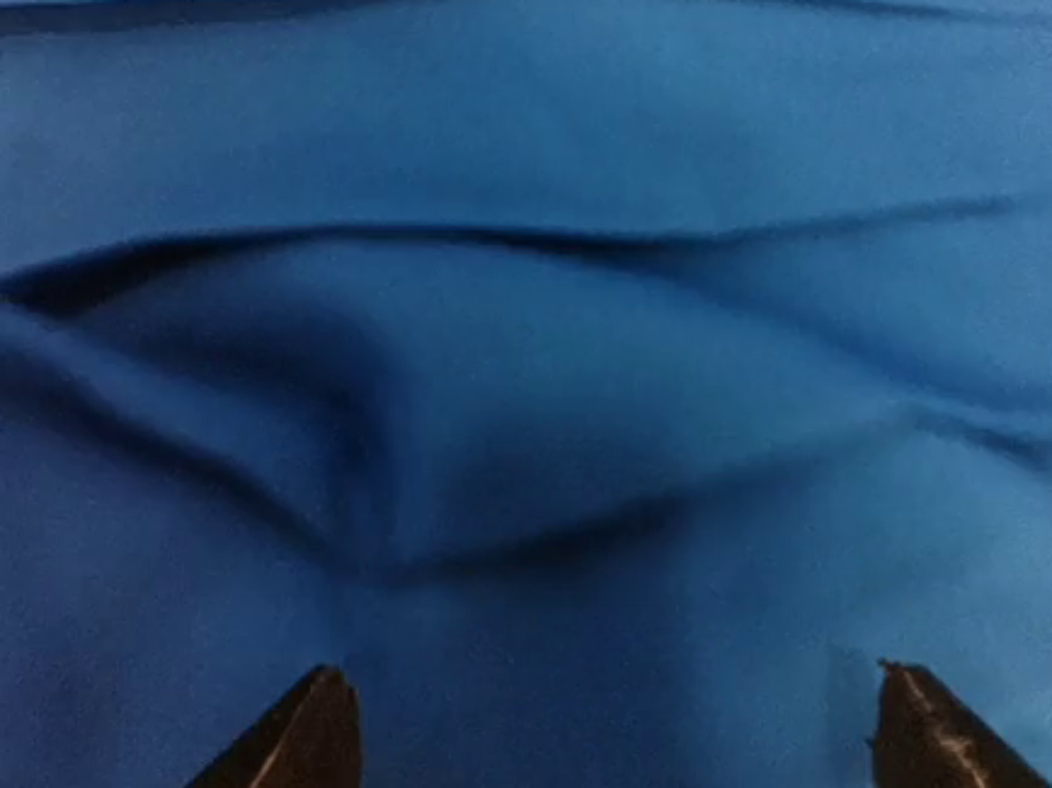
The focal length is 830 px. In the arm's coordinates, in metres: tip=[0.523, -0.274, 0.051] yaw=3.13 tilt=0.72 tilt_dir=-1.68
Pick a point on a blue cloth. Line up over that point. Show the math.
Blue cloth: pixel (602, 236)
Where the gripper would land: (596, 655)
Offset right in the image ≈ 0.002 m
Offset up in the image ≈ 0.076 m
Image right, in the arm's axes = (cos(yaw), sin(yaw)) = (cos(3.13), sin(3.13)) = (-1.000, 0.012)
Image up, in the arm's axes = (-sin(yaw), cos(yaw)) = (-0.012, -1.000)
Move = offset right · image right + offset up · image up = 0.002 · (-1.000, 0.012) + 0.076 · (-0.012, -1.000) = (-0.003, -0.076) m
Target = tip + move = (0.523, -0.274) + (-0.003, -0.076) = (0.520, -0.350) m
Length of the move = √((-0.003)² + (-0.076)²) = 0.076 m
Lined up before the move (within 0.02 m)? 0.076 ≥ 0.02, so no
